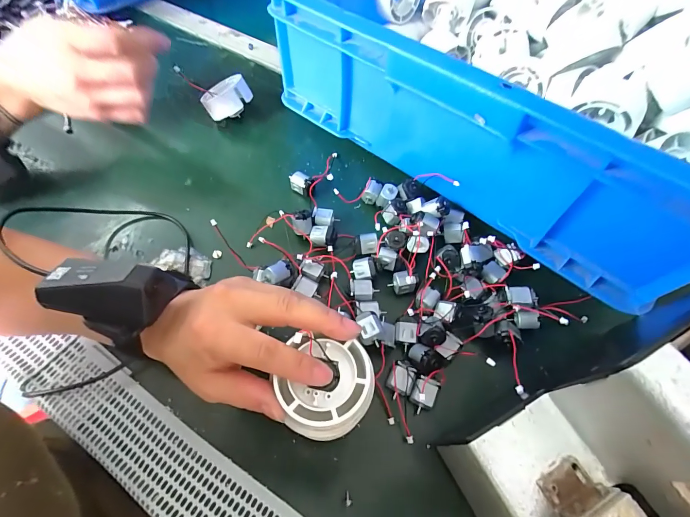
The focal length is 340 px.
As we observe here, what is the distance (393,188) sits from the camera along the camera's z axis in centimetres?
33.5

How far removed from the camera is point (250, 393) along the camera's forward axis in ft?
0.625

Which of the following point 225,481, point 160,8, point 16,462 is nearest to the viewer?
point 16,462

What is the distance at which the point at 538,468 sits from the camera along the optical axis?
0.176 metres

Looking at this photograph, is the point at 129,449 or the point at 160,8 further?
the point at 160,8

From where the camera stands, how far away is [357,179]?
37.1cm

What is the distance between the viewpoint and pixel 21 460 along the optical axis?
17.1 cm

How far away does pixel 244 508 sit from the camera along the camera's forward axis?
229 millimetres

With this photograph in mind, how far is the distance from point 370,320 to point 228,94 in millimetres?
296

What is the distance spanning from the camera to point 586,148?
0.687 feet

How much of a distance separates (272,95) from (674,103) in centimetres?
37.6

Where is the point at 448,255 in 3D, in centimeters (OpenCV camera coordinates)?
(8.8, -0.3, 29.3)

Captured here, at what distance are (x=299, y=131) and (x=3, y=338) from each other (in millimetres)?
328

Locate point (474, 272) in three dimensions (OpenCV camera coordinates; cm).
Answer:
(10.9, 1.2, 28.8)

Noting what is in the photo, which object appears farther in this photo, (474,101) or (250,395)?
(474,101)

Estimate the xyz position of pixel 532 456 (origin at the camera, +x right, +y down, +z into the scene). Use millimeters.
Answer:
(98, 104, 179)

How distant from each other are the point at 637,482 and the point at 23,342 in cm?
41.6

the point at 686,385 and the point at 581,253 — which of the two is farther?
the point at 581,253

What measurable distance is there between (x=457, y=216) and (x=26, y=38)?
1.313 ft

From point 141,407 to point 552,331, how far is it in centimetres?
32.6

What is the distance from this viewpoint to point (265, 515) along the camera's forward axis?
8.96 inches

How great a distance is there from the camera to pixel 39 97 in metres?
0.311

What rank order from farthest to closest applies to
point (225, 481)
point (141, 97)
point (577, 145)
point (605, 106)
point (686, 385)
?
point (141, 97), point (605, 106), point (225, 481), point (577, 145), point (686, 385)
